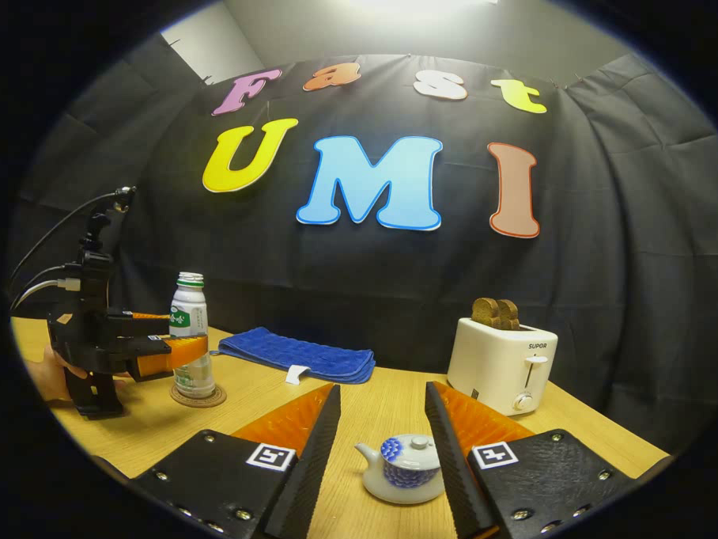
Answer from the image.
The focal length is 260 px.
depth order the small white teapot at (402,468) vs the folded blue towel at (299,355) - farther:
folded blue towel
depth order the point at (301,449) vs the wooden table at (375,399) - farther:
wooden table at (375,399)
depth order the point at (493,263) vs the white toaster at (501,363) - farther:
point at (493,263)
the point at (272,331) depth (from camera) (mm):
626
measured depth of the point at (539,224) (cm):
53.1
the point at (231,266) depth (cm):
63.7
